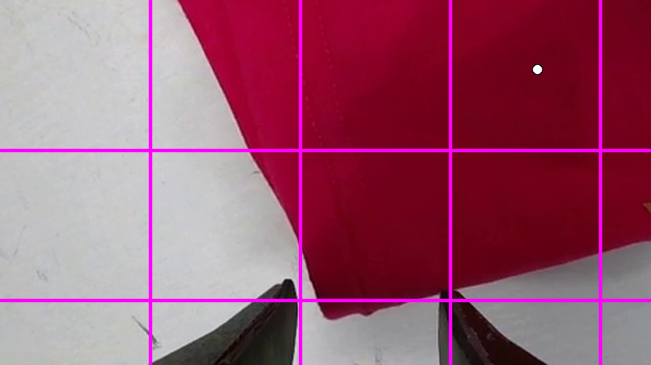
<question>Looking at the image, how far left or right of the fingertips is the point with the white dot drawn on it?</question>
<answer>right by 39 mm</answer>
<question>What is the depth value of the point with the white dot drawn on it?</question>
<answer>128 mm</answer>
